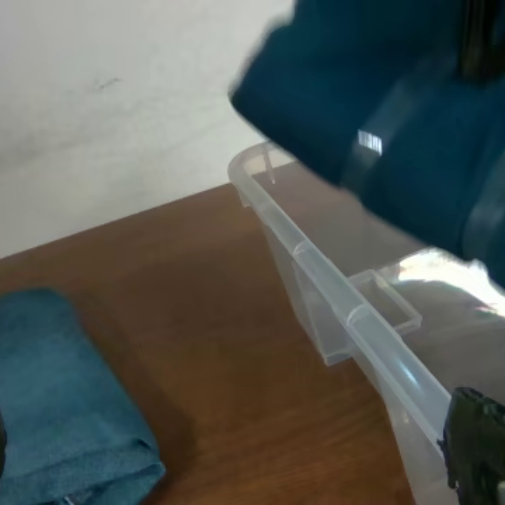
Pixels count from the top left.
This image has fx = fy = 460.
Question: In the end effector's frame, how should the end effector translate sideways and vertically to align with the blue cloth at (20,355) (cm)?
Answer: Left 15.1 cm; down 13.9 cm.

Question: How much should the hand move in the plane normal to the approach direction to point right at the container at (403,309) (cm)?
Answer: Right 12.3 cm; down 10.5 cm.

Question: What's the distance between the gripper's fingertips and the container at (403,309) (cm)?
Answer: 25.8 cm.

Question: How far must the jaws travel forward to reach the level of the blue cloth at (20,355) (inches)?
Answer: 7.5 in.

